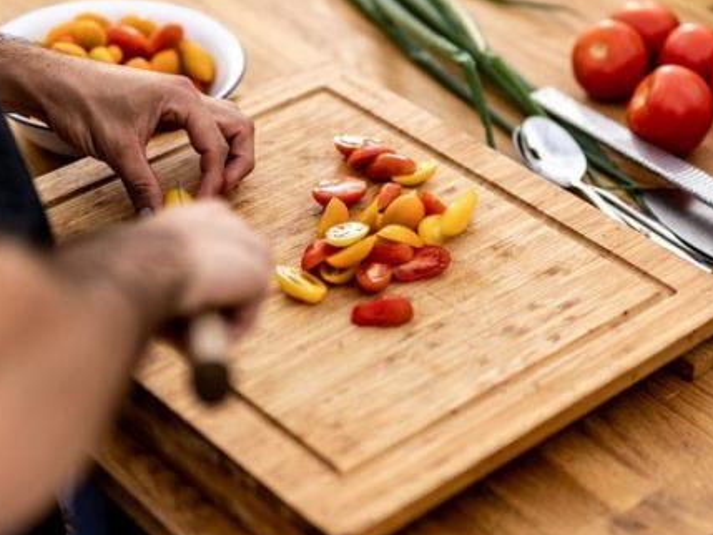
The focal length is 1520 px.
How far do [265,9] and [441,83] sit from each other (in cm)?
28

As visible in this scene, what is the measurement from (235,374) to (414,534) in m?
0.18

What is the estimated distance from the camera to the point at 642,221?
1.45m

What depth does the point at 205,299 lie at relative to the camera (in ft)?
2.67

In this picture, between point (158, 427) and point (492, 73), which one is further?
point (492, 73)

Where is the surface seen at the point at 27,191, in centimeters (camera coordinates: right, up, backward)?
(-27, 6, -124)

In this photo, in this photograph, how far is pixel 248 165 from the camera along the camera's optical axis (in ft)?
4.54

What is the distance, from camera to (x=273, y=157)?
144 cm

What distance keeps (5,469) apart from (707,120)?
1.06 meters

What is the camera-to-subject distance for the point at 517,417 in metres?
1.13

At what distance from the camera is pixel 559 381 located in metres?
1.16

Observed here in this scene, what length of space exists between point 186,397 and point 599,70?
0.73 metres

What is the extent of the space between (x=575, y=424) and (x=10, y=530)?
0.62m

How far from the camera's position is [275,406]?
1.13m

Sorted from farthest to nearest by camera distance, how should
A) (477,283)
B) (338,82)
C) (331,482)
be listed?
(338,82) → (477,283) → (331,482)

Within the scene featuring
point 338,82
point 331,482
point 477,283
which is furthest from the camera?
point 338,82

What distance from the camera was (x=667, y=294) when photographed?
4.15 feet

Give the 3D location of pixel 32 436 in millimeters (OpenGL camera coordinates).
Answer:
(-145, -76, -679)

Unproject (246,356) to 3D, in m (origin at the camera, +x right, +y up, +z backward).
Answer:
(-0.09, -0.07, -1.19)

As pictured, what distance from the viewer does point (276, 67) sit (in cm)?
175

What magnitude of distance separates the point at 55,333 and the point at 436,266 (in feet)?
2.02

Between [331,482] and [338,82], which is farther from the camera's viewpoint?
[338,82]
